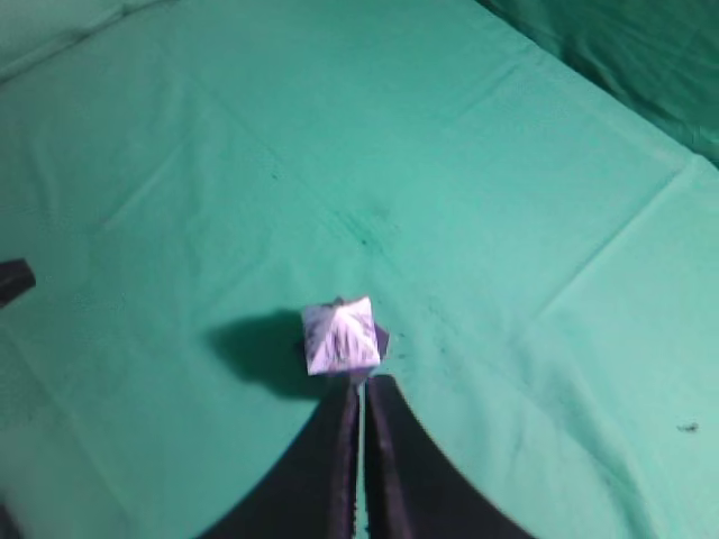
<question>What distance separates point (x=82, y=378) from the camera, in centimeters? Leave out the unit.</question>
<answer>50.9</answer>
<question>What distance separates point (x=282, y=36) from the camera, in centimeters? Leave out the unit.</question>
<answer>72.8</answer>
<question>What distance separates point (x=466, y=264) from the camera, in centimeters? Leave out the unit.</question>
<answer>57.0</answer>
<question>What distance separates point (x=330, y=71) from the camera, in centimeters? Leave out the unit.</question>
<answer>69.9</answer>
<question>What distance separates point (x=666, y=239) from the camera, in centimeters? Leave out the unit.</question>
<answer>58.2</answer>
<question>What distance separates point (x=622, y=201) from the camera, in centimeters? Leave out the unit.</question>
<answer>60.5</answer>
